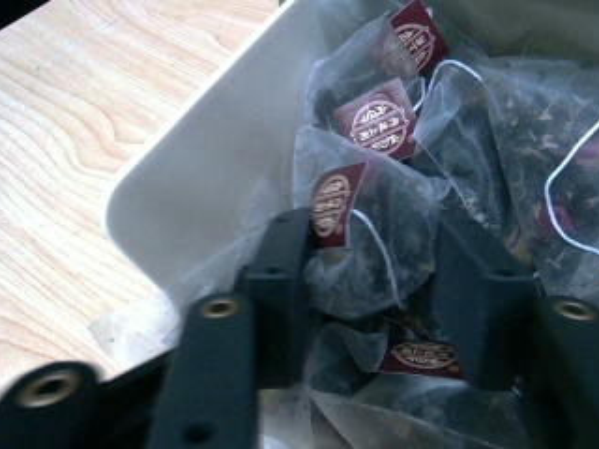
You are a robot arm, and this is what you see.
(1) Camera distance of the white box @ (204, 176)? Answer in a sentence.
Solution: The estimated depth of the white box @ (204, 176) from the camera is 10.1 centimeters.
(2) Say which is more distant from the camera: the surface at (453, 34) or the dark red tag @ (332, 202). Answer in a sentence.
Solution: Between the surface at (453, 34) and the dark red tag @ (332, 202), the object deeper in the scene is the surface at (453, 34).
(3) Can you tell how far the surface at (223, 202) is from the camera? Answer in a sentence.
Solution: From where the picture was taken, the surface at (223, 202) is about 11.0 centimeters away.
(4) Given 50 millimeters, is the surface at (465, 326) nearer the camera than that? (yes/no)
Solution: No
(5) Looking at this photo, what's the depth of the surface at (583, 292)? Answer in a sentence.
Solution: The distance between the lens and the surface at (583, 292) is 8.1 centimeters.
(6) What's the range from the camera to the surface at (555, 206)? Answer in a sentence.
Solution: The camera is separated from the surface at (555, 206) by 8.3 centimeters.
